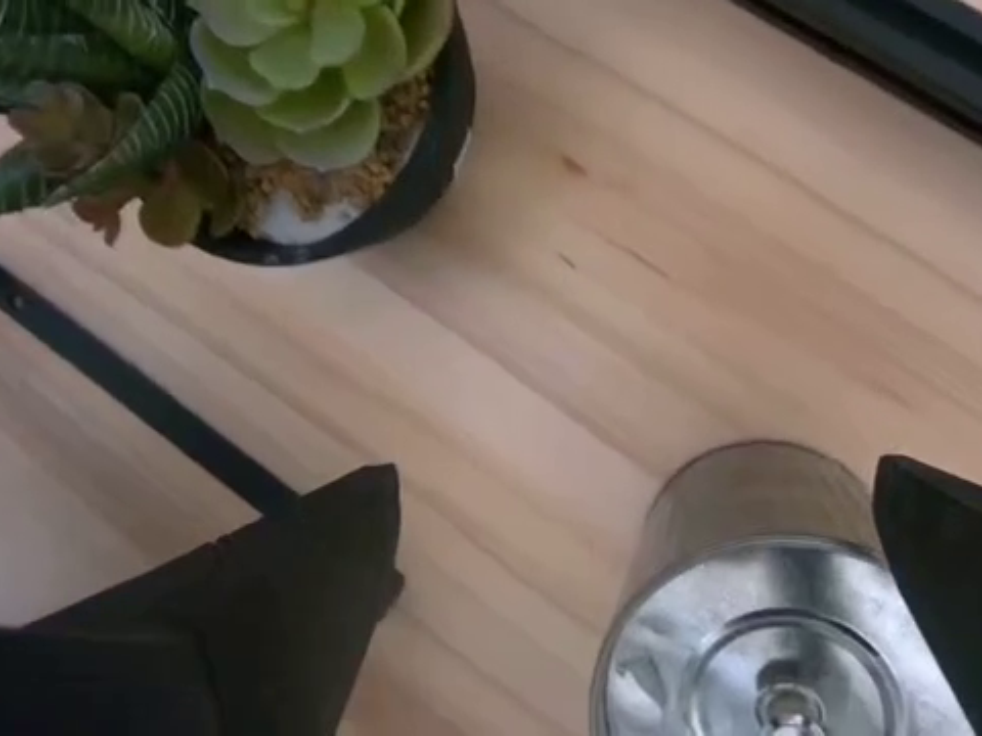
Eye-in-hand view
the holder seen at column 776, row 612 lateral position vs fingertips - 2.4 cm to the right
